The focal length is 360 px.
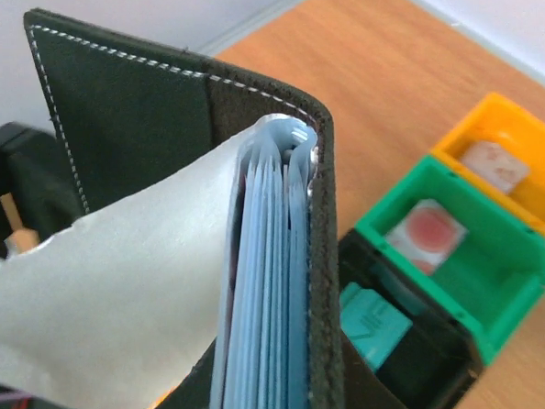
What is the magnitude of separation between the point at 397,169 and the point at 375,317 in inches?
7.71

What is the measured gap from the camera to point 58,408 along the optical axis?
0.369 m

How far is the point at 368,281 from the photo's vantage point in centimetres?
40.2

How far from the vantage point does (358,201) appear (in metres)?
0.454

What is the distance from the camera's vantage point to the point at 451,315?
31.7 cm

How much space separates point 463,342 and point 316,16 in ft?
1.731

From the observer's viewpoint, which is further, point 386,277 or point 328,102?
point 328,102

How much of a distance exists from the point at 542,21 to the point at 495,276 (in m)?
0.367

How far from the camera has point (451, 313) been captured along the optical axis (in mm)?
317

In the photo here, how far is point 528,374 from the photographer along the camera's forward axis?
0.361 m

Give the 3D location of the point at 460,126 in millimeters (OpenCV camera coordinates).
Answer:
(210, -88, 396)

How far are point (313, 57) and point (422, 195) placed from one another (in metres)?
0.286

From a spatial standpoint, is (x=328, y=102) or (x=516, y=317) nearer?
(x=516, y=317)

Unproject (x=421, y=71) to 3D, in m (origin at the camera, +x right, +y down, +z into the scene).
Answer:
(0.223, -0.198, 0.530)

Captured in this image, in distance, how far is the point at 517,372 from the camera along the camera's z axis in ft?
1.188

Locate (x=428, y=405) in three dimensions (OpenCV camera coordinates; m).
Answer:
(0.141, 0.183, 0.324)

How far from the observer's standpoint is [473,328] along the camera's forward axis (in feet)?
1.021

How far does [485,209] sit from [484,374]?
0.555 feet

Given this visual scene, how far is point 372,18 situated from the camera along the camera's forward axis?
1.913 feet

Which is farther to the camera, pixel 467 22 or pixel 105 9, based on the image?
pixel 467 22

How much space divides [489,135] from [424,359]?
0.279 meters

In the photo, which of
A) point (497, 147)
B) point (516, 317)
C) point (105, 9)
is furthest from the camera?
point (105, 9)

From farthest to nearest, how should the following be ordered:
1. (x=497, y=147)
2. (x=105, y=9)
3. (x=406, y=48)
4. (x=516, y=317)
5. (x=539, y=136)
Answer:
(x=406, y=48) > (x=105, y=9) > (x=497, y=147) > (x=539, y=136) > (x=516, y=317)
